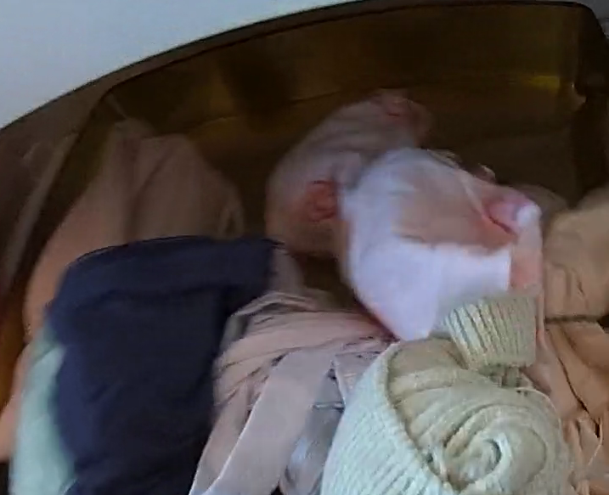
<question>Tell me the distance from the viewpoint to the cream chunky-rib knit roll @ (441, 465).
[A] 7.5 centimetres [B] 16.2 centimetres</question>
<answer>[A] 7.5 centimetres</answer>
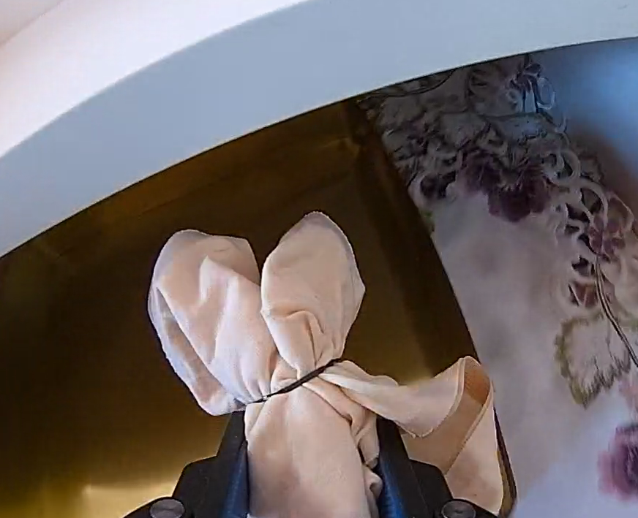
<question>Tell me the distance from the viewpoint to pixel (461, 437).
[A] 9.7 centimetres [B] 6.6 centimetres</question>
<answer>[A] 9.7 centimetres</answer>
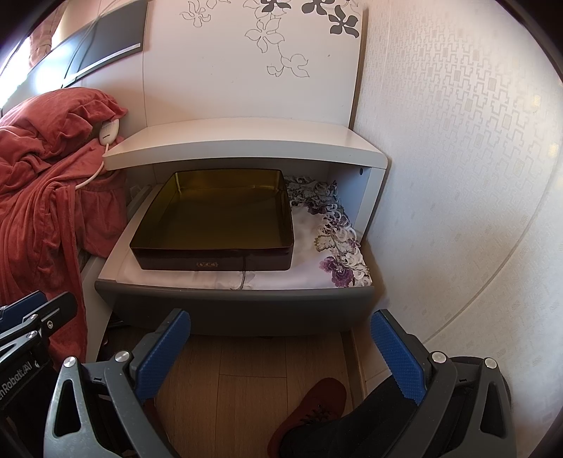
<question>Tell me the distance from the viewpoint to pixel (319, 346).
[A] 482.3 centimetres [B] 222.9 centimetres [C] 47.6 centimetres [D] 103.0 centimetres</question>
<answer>[C] 47.6 centimetres</answer>
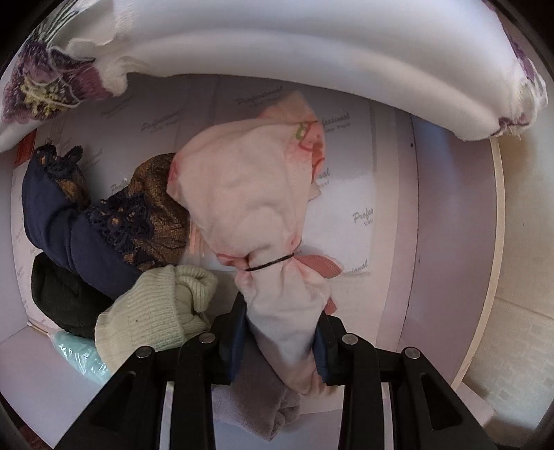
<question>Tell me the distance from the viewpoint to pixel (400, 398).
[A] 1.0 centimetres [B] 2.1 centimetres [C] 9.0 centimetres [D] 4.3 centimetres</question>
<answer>[D] 4.3 centimetres</answer>
